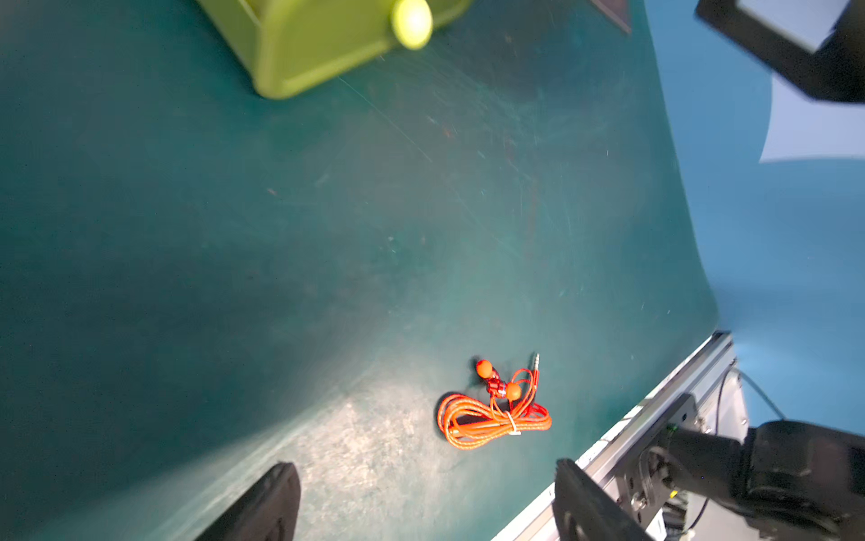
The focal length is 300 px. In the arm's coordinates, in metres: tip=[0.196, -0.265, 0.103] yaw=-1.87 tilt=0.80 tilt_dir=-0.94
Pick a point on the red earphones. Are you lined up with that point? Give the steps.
Red earphones: at (494, 412)
Spot straight below the gripper: (344, 400)
Gap right in the image ≈ 0.106 m
Gap up in the image ≈ -0.019 m
Image right, in the arm's axes = (cos(yaw), sin(yaw)) = (cos(-1.87), sin(-1.87)) = (-0.295, -0.956)
Image up, in the arm's axes = (-sin(yaw), cos(yaw)) = (0.956, -0.295)
Move = gap right × image right + gap up × image up = 0.106 × (-0.295, -0.956) + (-0.019) × (0.956, -0.295) = (-0.049, -0.096) m
Goal = tip + move = (0.196, -0.265) + (-0.049, -0.096) = (0.147, -0.361) m
Distance to move = √((-0.049)² + (-0.096)²) = 0.108 m
Lined up (within 0.02 m)? 0.108 ≥ 0.02, so no
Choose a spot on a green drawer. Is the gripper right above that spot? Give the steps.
Green drawer: at (318, 51)
Spot straight below the gripper: (344, 400)
Gap right in the image ≈ -0.029 m
Gap up in the image ≈ 0.166 m
Image right, in the arm's axes = (cos(yaw), sin(yaw)) = (cos(-1.87), sin(-1.87)) = (-0.295, -0.956)
Image up, in the arm's axes = (-sin(yaw), cos(yaw)) = (0.956, -0.295)
Move = gap right × image right + gap up × image up = -0.029 × (-0.295, -0.956) + 0.166 × (0.956, -0.295) = (0.167, -0.021) m
Goal = tip + move = (0.196, -0.265) + (0.167, -0.021) = (0.363, -0.286) m
Distance to move = √(0.167² + (-0.021)²) = 0.168 m
Lined up (within 0.02 m)? 0.168 ≥ 0.02, so no
